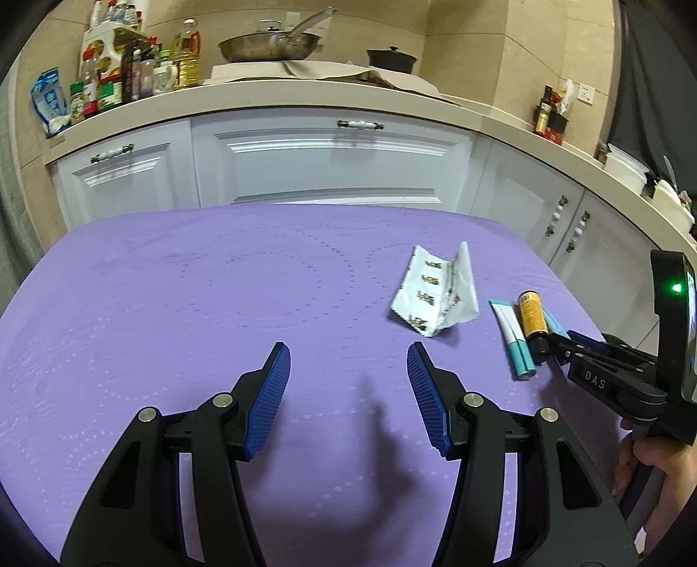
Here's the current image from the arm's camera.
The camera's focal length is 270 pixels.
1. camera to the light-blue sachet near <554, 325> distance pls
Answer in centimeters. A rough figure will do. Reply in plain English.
Relative to the camera, the light-blue sachet near <554, 325> sits at a depth of 20 centimeters.
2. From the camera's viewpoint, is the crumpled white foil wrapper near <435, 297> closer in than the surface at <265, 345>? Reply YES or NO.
NO
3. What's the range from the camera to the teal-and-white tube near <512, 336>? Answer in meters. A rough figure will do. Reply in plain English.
The teal-and-white tube near <512, 336> lies at roughly 0.19 meters from the camera.
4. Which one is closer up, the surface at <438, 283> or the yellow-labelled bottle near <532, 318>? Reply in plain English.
Comparing the surface at <438, 283> with the yellow-labelled bottle near <532, 318>, the nearer to the camera is the yellow-labelled bottle near <532, 318>.
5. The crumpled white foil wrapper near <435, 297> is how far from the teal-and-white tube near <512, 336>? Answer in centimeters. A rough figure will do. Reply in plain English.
The distance separating the teal-and-white tube near <512, 336> and the crumpled white foil wrapper near <435, 297> is roughly 8 centimeters.
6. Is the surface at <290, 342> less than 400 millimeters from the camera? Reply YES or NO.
YES
